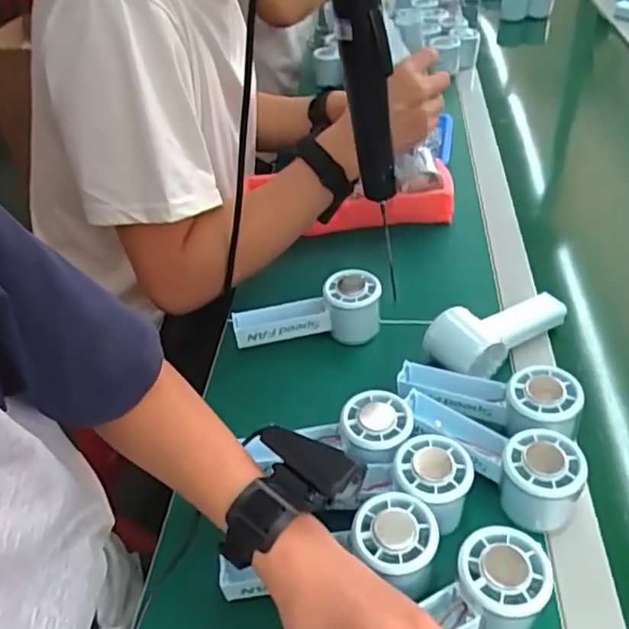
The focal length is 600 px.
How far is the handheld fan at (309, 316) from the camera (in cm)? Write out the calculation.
Edge pixels: (231, 315), (379, 310)
Actual size ≈ 15.4 cm
Size in the image = √((379 − 231)² + (315 − 310)²) = 148 px
Distance = focal length × actual size / size in the image = 600 × 15.4 / 148 = 62.4 cm
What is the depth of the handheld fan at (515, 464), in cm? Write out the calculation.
Edge pixels: (413, 425), (587, 478)
Actual size ≈ 14.4 cm
Size in the image = √((587 − 413)² + (478 − 425)²) = 182 px
Distance = focal length × actual size / size in the image = 600 × 14.4 / 182 = 47.5 cm
